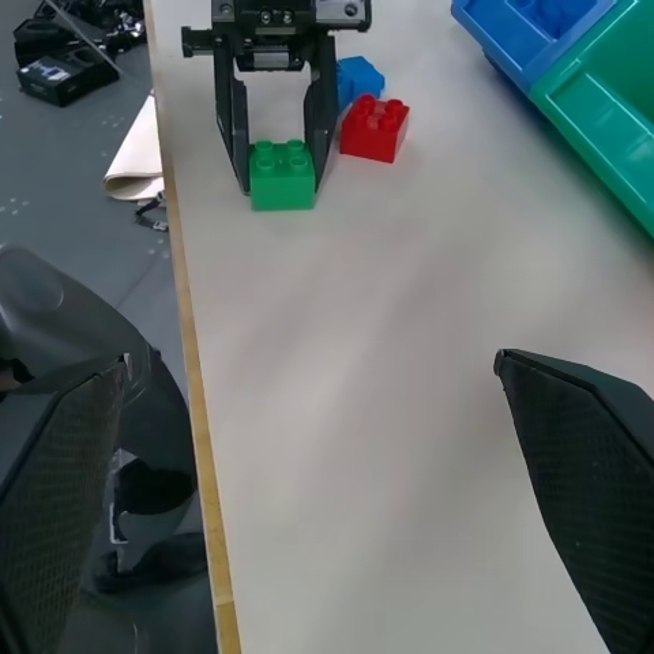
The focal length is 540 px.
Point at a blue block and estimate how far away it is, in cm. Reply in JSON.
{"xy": [360, 75], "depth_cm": 33.1}
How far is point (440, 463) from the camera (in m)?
0.186
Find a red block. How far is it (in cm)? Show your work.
Location: (374, 128)
Endpoints: (342, 121), (404, 133)
Apparent span = √((404 − 342)² + (133 − 121)²) = 63 px
True span ≈ 3.4 cm
Depth = focal length × true span / apparent span = 540 × 3.4 / 63 = 29.1 cm
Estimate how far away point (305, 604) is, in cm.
15.9
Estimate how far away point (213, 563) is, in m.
0.169
